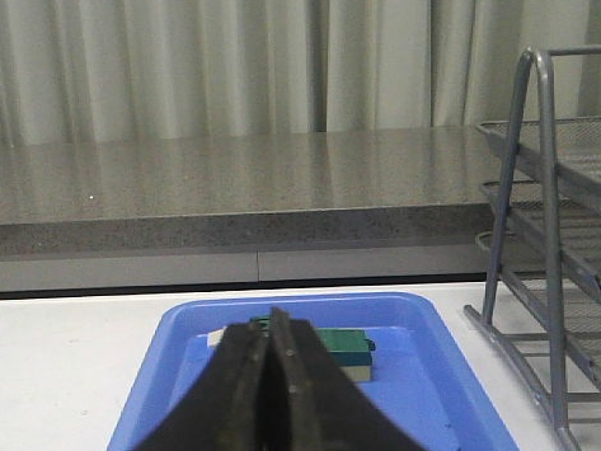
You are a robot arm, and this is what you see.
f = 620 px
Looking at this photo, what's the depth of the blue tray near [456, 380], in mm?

482

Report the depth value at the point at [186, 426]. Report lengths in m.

0.079

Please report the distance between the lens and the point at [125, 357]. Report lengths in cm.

59.5

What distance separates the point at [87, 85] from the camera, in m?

1.234

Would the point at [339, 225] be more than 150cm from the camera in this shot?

No.

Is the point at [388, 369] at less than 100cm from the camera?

Yes.

